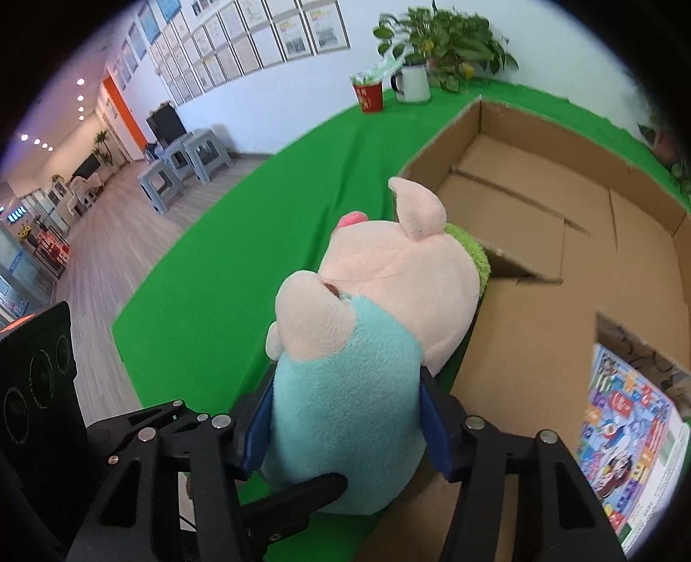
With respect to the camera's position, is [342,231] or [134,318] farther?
[134,318]

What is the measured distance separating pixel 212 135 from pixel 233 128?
0.309 meters

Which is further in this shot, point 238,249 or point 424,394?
point 238,249

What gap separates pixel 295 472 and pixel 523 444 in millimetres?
84

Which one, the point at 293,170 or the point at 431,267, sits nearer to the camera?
the point at 431,267

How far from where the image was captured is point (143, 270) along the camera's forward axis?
1.507m

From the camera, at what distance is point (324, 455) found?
0.285 feet

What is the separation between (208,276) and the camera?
303mm

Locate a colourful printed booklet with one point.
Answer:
(626, 437)

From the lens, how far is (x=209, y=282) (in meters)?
0.296

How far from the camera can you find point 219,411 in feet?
0.651

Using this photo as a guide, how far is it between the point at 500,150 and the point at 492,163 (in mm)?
57

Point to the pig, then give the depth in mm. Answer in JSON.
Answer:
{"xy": [372, 346], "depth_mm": 97}

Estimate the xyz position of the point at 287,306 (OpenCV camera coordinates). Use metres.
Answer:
(-0.023, 0.003, 0.098)

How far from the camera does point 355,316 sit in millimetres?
101

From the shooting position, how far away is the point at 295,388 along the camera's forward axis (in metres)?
0.091

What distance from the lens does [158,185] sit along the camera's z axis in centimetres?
208.8

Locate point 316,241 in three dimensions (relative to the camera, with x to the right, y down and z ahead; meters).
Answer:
(-0.035, -0.064, 0.290)

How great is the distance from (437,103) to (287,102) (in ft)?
4.399
